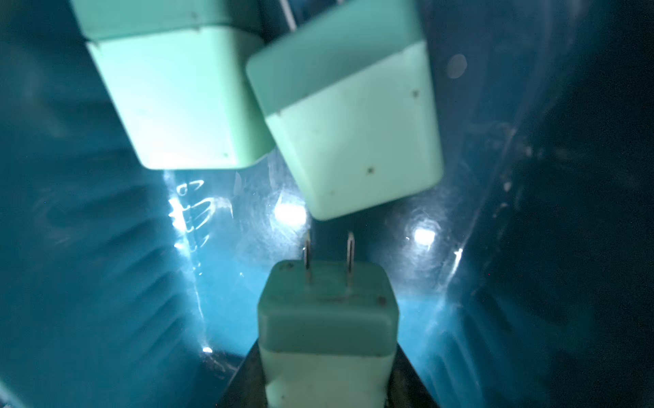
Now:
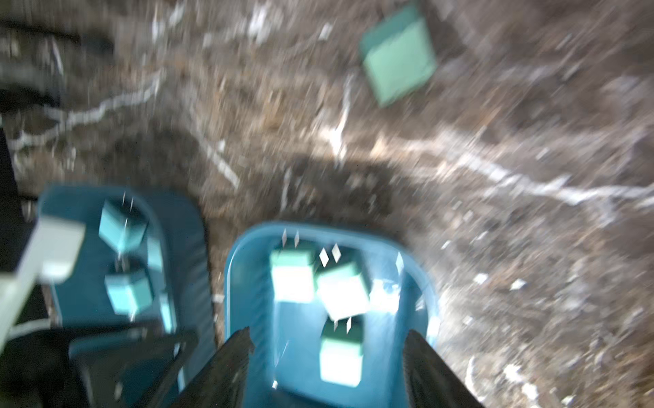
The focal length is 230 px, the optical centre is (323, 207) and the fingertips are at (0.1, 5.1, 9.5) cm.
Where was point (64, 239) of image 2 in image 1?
out of view
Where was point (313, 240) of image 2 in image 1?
out of view
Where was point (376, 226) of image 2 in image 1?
out of view
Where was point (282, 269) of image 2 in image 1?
[124, 50]
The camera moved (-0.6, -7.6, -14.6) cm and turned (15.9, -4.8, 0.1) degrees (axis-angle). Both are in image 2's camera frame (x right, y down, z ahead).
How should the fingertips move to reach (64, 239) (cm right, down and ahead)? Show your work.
Match in image 1: out of view, so can't triangulate
Depth by eye ≈ 12.3 cm
Right of the camera ≈ -14.0 cm
Down from the camera ≈ 1.6 cm
From the fingertips = (right, down, depth) − fingertips = (-14.0, 1.6, 12.3) − (0.1, 5.1, 9.5) = (-14.1, -3.5, 2.8) cm
Is that point where the fingertips would close? no
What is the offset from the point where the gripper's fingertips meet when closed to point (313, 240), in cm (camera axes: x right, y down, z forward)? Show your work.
Match in image 1: out of view, so can't triangulate
Depth by eye ≈ 22.8 cm
Right of the camera ≈ -1.0 cm
Down from the camera ≈ 3.1 cm
From the fingertips = (right, down, depth) − fingertips = (-1.0, 3.1, 22.8) − (0.1, 5.1, 9.5) = (-1.1, -2.0, 13.3) cm
Is that point where the fingertips would close? no
